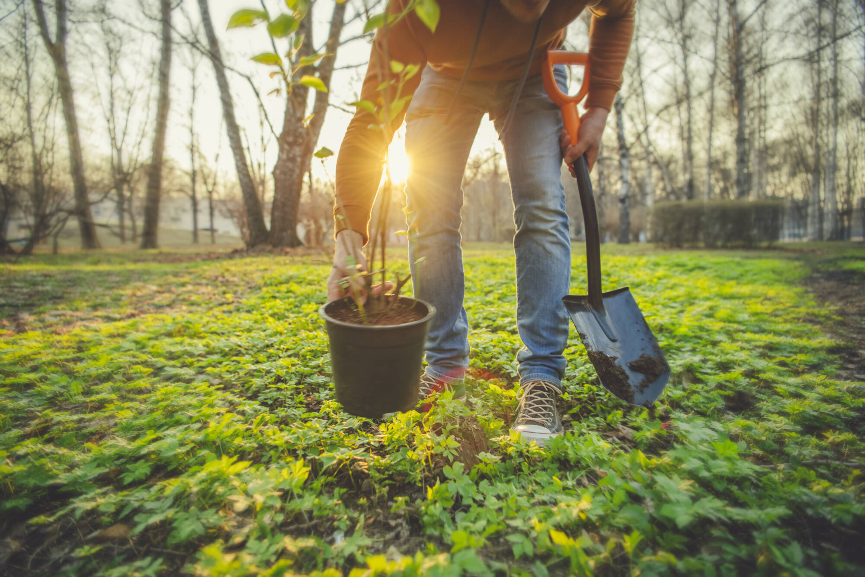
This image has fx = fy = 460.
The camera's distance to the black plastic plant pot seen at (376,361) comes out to 75 centimetres.
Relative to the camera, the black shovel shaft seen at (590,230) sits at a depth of 109 centimetres.
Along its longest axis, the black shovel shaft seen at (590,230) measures 36 centimetres.
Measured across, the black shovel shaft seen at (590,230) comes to 3 centimetres.
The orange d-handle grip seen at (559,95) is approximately 10 centimetres in width.
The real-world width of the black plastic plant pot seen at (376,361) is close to 20 centimetres.
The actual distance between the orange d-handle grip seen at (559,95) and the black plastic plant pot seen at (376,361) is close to 73 centimetres.
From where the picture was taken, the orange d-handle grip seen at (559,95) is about 105 centimetres away.
